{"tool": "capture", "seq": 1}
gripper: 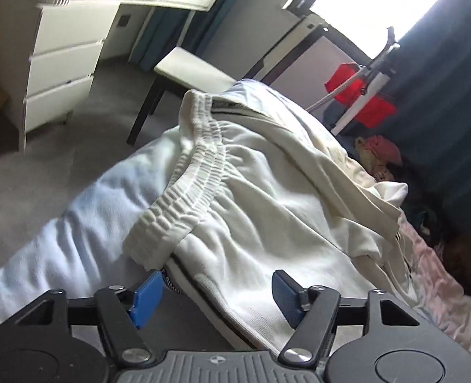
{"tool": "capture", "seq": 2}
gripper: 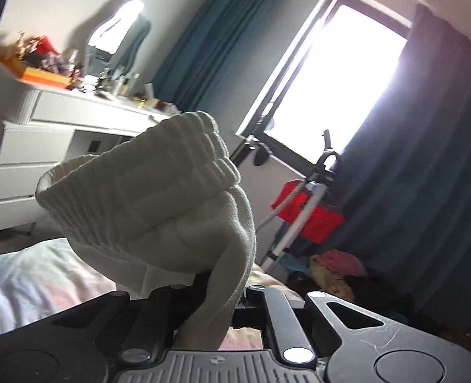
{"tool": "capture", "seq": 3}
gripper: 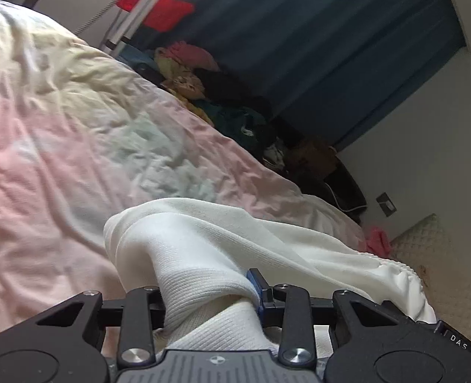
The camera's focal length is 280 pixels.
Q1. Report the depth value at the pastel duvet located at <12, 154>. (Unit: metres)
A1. 0.26

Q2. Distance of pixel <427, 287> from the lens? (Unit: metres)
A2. 1.21

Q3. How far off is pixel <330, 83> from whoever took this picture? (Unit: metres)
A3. 1.91

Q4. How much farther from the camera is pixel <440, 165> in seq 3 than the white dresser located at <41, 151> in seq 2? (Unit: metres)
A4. 0.52

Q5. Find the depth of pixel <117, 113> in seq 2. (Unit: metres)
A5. 1.38

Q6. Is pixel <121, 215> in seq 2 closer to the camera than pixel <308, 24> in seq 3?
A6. yes

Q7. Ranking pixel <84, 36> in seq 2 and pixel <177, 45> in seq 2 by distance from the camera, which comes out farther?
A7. pixel <177, 45> in seq 2

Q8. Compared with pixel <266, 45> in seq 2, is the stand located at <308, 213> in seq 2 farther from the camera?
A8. no

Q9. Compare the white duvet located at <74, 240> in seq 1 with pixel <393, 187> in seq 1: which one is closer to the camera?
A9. white duvet located at <74, 240> in seq 1

